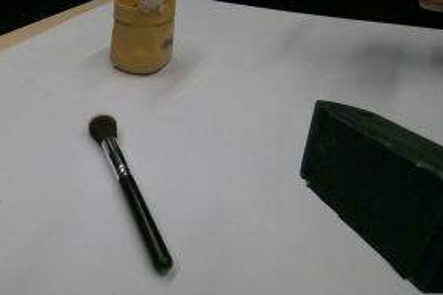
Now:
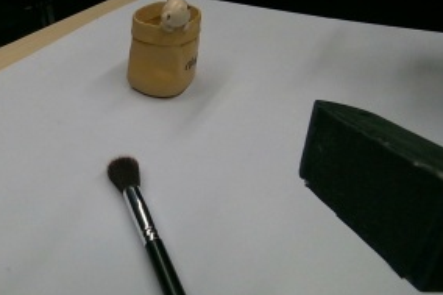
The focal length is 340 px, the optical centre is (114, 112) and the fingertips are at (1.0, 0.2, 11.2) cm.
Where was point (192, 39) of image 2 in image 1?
[167, 21]
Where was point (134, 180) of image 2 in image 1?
[111, 133]
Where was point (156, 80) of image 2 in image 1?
[136, 58]
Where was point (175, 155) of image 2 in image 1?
[151, 118]
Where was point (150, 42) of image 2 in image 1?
[129, 23]
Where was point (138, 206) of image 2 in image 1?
[114, 152]
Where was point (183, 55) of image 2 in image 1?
[159, 34]
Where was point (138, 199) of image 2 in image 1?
[114, 147]
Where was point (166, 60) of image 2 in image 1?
[143, 38]
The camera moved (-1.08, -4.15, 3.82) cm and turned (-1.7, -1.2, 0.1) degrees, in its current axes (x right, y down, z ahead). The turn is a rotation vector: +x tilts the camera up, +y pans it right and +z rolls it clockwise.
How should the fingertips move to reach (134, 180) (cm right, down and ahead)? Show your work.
Match in image 1: (111, 133)
Lens distortion: small
Without the rotation = (111, 133) rotated by (1.7, 1.2, -0.1) degrees = (118, 123)
Disparity in y = 123 - 180 = -57 px
Pixels from centre = 123 - 112 = 11 px
Depth = (focal length * move down - pixels from centre * move ahead) / disparity = (340 * (-4.15) - 11 * 3.82) / (-57) = (-1411 - 42.02) / (-57) = -1453.02 / (-57) = 25.5 cm
Right of the camera = (x - centre x) * depth / focal length = (134 - 114) * 25.5 / 340 = 1.5 cm
Down from the camera = (y - centre y) * depth / focal length = (180 - 112) * 25.5 / 340 = 5.1 cm
From the fingertips = (right, down, depth) - fingertips = (1.5, 5.1, 25.5) - (1.0, 0.2, 11.2) = (0.5, 4.9, 14.3) cm
Between the fingers? no
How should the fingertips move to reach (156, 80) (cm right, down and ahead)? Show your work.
Match in image 1: (136, 58)
Lens distortion: small
Without the rotation = (136, 58) rotated by (1.7, 1.2, -0.1) degrees = (143, 47)
Disparity in y = 47 - 80 = -33 px
Pixels from centre = 47 - 112 = -65 px
Depth = (focal length * move down - pixels from centre * move ahead) / disparity = (340 * (-4.15) - (-65) * 3.82) / (-33) = (-1411 - (-248.3)) / (-33) = -1162.7 / (-33) = 35.2 cm
Right of the camera = (x - centre x) * depth / focal length = (156 - 114) * 35.2 / 340 = 4.3 cm
Down from the camera = (y - centre y) * depth / focal length = (80 - 112) * 35.2 / 340 = -3.3 cm
From the fingertips = (right, down, depth) - fingertips = (4.3, -3.3, 35.2) - (1.0, 0.2, 11.2) = (3.3, -3.5, 24.0) cm
Between the fingers? no
